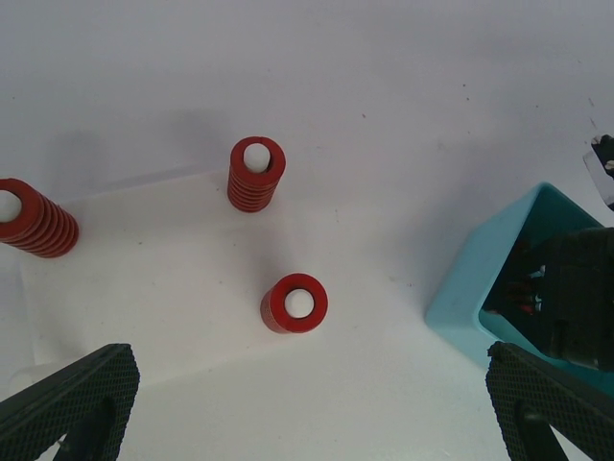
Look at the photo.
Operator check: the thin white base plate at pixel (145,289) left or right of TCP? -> left
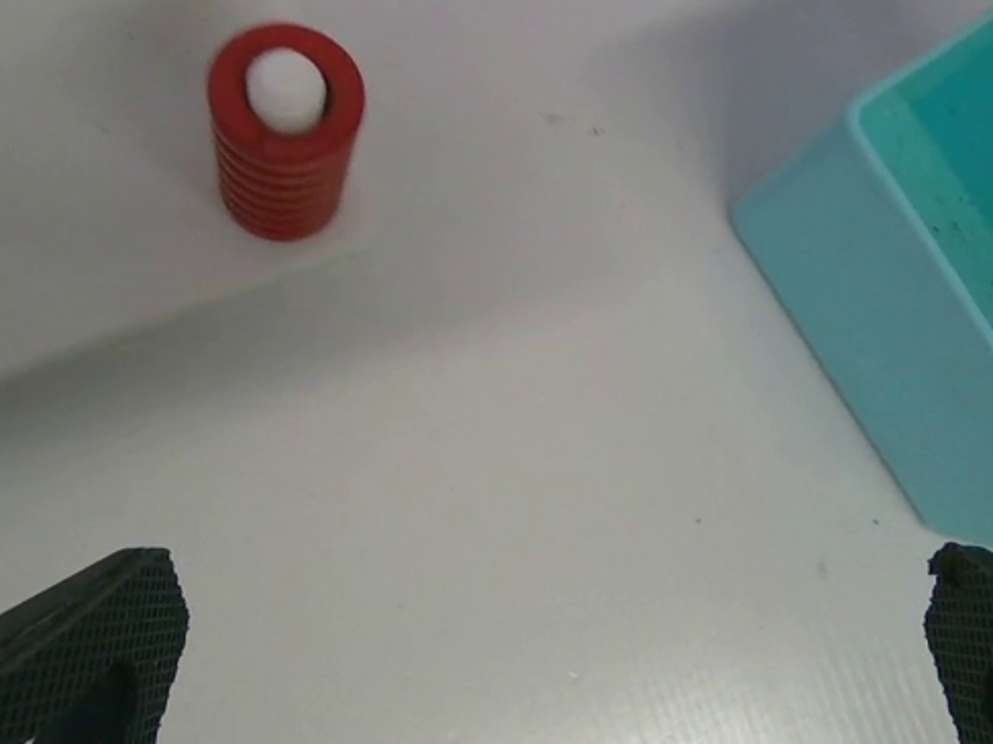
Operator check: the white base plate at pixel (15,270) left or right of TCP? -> left
